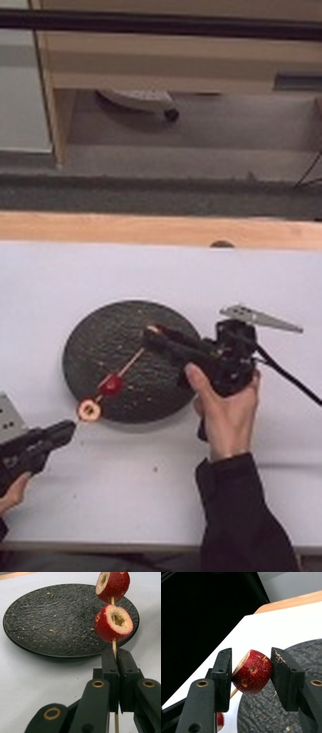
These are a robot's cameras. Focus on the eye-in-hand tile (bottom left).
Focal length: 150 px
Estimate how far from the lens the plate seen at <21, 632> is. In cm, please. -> Around 20.9 cm.
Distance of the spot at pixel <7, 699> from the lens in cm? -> Around 16.5 cm.
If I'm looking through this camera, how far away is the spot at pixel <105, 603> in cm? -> Around 27.6 cm.
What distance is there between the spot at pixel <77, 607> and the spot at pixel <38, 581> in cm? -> Around 17.5 cm.
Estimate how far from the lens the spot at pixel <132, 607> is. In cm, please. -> Around 24.6 cm.
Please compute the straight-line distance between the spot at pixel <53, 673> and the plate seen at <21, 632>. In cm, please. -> Around 7.4 cm.
